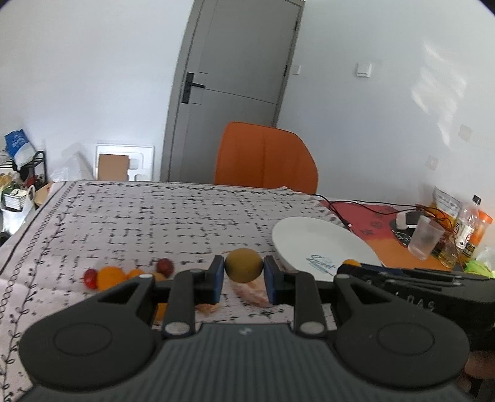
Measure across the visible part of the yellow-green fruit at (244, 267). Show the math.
Actual size ~ 2.3 cm
Edge pixels: (244, 248), (244, 283)
Size in pixels = 283 - 248 = 35 px
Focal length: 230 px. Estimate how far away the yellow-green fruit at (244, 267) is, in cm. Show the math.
Distance from the camera = focal length * actual size / size in pixels = 230 * 2.3 / 35 = 15.1 cm
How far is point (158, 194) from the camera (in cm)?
49.2
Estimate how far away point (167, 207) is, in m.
0.44
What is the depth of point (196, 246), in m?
0.35
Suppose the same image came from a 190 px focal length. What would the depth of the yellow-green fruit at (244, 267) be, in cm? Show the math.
Distance from the camera = focal length * actual size / size in pixels = 190 * 2.3 / 35 = 12.5 cm
